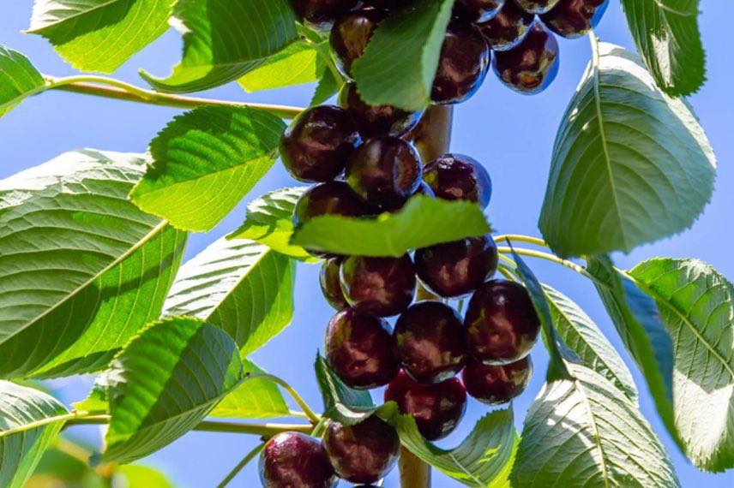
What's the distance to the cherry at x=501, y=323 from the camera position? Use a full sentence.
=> Seen from the camera, the cherry at x=501, y=323 lies at a depth of 45.7 cm.
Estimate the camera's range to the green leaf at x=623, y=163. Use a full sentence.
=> The distance from the camera to the green leaf at x=623, y=163 is 47.3 cm.
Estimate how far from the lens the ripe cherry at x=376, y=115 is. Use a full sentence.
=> The distance from the camera to the ripe cherry at x=376, y=115 is 46.8 cm.
